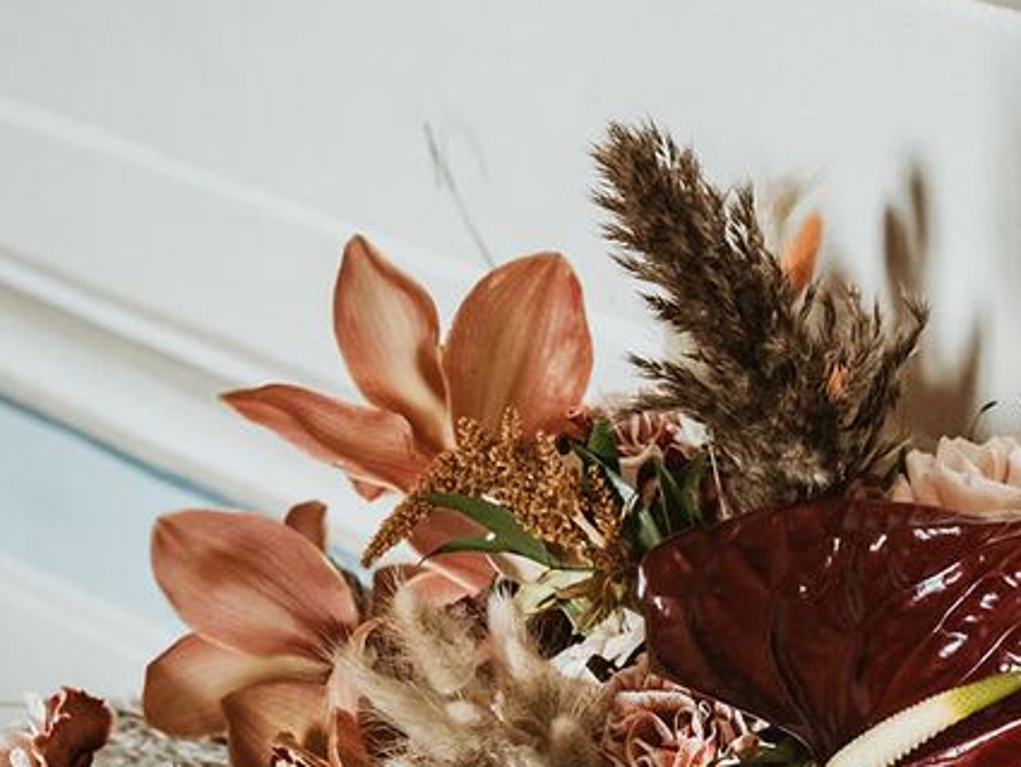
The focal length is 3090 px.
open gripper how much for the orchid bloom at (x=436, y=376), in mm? About 104 mm across.
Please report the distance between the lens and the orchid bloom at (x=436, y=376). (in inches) Its depth is about 35.1 in.
